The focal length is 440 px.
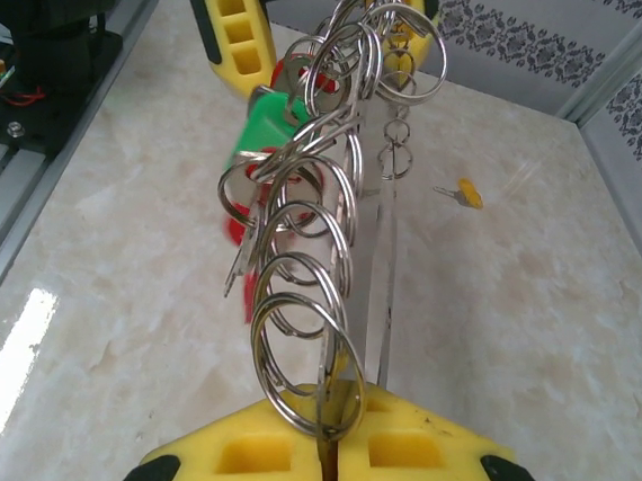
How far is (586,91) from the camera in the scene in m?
0.783

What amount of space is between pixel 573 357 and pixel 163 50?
0.584 m

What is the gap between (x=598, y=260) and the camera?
563 millimetres

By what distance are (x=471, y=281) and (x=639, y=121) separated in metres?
0.479

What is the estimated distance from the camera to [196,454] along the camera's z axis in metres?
0.064

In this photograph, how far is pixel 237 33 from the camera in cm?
18.6

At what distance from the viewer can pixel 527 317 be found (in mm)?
467

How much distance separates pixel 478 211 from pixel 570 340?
0.180 metres

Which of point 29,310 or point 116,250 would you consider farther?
point 116,250

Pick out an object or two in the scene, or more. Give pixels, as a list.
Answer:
- keyring [342,261]

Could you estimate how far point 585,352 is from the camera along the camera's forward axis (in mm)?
463

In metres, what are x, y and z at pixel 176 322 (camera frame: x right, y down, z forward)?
(-0.113, 0.065, 0.349)

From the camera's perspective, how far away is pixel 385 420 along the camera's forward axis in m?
0.074

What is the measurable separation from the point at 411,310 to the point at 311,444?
0.372m

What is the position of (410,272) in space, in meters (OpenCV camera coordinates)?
(0.092, 0.032, 0.454)

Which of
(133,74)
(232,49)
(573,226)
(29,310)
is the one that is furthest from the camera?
(573,226)

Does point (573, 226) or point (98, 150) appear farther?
point (573, 226)

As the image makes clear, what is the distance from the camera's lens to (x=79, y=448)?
282mm
